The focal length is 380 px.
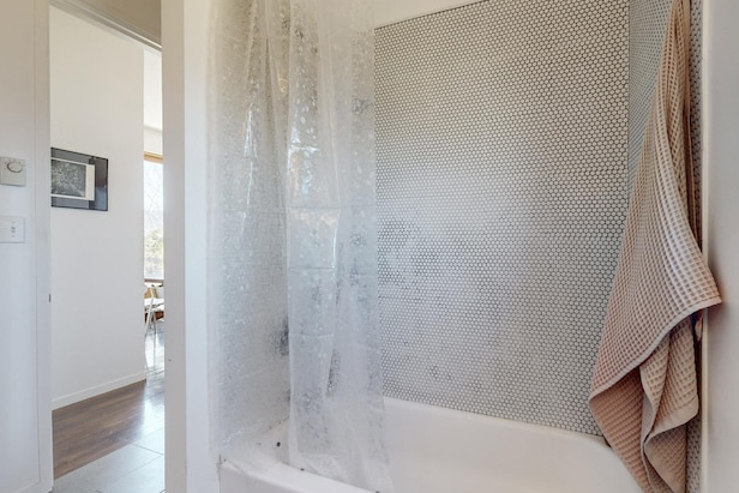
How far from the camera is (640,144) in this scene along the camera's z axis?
1.03 meters

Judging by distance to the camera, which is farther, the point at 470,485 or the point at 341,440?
the point at 470,485

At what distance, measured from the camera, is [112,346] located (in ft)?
9.09

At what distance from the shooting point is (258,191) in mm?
1239

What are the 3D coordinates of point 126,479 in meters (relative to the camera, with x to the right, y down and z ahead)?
(-1.10, 1.05, 1.70)

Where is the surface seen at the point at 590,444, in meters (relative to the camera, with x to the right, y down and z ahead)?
(0.69, 0.61, 1.18)

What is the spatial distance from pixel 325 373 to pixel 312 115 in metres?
0.77

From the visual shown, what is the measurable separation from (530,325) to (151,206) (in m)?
4.90

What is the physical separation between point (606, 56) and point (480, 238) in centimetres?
69

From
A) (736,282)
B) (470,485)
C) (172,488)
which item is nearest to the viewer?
(736,282)

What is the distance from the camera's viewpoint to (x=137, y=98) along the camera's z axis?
2953mm

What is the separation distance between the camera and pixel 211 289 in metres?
1.13

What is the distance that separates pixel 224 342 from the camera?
1.17 metres

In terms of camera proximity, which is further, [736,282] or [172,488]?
[172,488]

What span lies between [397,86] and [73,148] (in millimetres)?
2382

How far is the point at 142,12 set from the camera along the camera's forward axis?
205 cm

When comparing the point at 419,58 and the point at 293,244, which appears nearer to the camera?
the point at 293,244

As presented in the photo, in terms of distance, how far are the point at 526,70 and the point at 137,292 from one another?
3.07 meters

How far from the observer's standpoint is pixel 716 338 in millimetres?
675

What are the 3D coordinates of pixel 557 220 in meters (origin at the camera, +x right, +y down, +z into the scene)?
(0.62, -0.09, 1.25)

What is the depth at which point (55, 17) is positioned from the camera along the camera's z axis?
2.41 metres

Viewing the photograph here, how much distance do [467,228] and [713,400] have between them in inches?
32.1

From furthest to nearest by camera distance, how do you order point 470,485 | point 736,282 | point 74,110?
point 74,110, point 470,485, point 736,282
